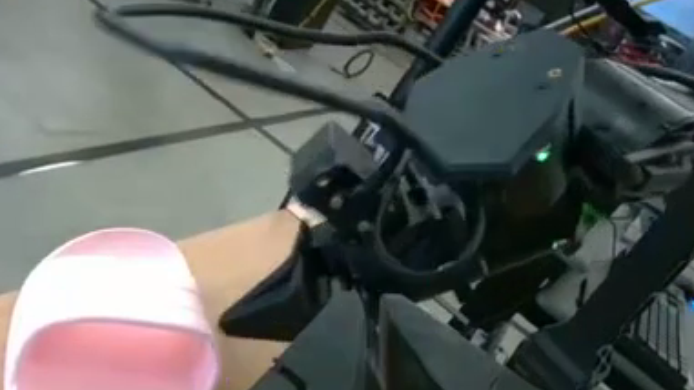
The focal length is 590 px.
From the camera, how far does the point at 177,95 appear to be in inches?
119.47

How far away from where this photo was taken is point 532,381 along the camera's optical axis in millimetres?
613

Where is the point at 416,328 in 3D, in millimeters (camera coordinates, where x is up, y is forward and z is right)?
(-20, 88, 10)

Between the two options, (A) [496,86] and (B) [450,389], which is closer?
(B) [450,389]

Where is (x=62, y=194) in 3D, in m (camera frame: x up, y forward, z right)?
(0.003, 1.972, -0.975)

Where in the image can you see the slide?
(104, 345)

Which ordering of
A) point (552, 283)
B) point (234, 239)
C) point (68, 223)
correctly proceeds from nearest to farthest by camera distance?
point (234, 239) < point (552, 283) < point (68, 223)

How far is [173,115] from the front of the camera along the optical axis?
282.8cm

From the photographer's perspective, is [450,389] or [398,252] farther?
[398,252]

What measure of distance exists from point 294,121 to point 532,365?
9.894 feet

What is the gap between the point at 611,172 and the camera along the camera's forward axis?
283 millimetres

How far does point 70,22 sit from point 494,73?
3362mm

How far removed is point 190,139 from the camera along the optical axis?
2731 mm

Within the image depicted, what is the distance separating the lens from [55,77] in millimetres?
2582

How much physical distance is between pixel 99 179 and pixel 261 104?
4.779 ft

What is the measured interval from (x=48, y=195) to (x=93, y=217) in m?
0.165

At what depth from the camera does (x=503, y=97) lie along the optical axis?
0.253m

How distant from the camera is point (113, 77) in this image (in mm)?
2860
